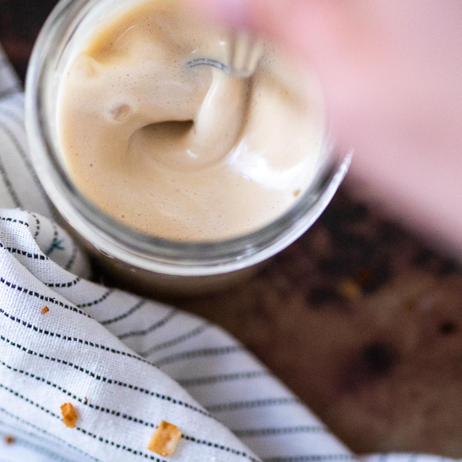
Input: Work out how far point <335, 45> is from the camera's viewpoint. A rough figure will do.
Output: 0.19 metres
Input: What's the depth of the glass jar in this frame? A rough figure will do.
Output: 0.27 metres
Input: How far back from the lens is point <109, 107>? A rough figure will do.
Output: 0.28 metres
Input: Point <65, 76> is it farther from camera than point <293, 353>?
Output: no
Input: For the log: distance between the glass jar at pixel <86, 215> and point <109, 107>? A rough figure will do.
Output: 0.03 metres
